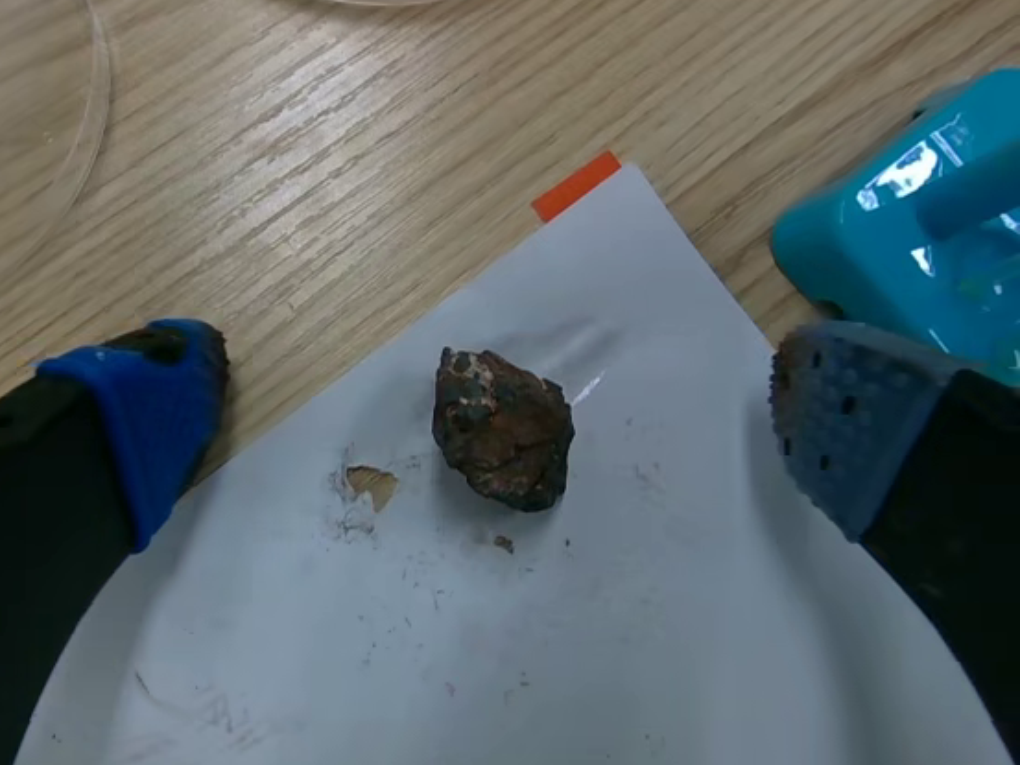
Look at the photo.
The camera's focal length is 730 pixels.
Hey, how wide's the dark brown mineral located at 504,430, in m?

0.02

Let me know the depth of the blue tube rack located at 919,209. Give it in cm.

12

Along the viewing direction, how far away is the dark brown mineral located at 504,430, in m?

0.10

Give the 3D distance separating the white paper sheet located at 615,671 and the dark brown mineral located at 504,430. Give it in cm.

5

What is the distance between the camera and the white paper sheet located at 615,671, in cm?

12

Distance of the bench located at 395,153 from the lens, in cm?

13

